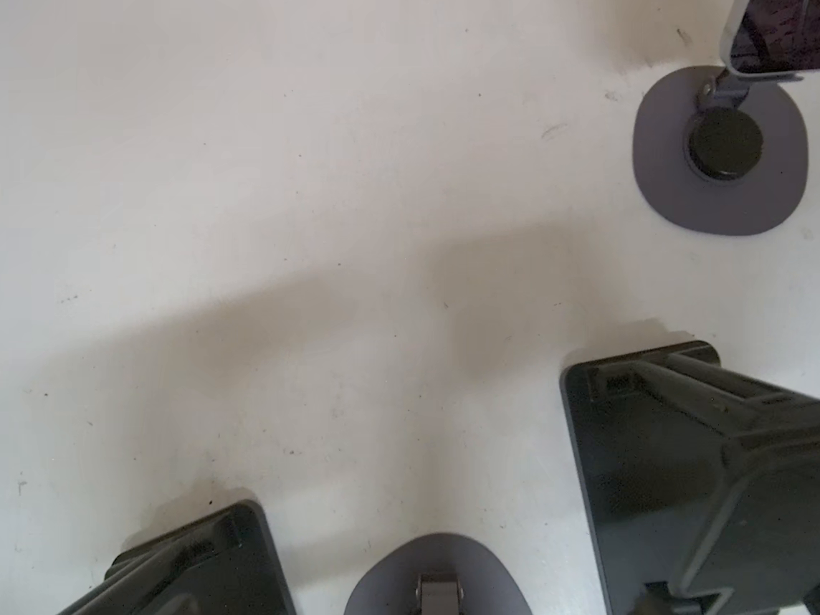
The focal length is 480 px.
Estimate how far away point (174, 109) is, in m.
0.25
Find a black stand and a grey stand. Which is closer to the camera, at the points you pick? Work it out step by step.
Black stand: pixel (750, 489), depth ≈ 10.4 cm
Grey stand: pixel (745, 206), depth ≈ 23.1 cm
Compare the depths: 10.4 < 23.1
Closer: black stand
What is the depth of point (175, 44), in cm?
25.8
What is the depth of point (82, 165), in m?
0.25
